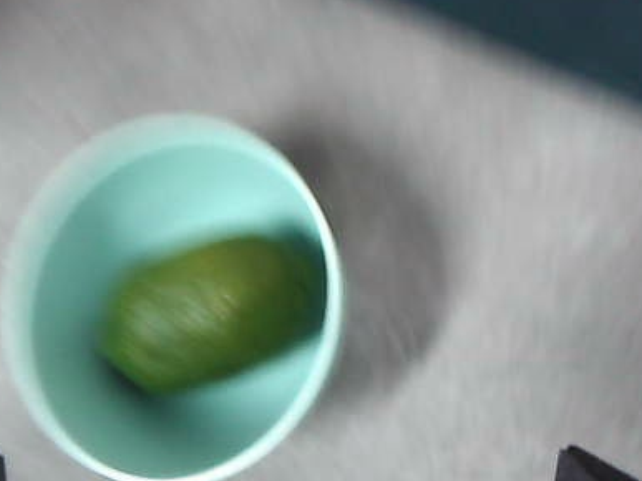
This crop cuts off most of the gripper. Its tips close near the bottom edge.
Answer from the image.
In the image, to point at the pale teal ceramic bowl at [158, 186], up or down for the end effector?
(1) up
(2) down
(1)
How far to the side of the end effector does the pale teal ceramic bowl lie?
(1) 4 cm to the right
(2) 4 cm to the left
(2)
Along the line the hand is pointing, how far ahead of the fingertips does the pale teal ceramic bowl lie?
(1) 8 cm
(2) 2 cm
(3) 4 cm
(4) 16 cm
(4)
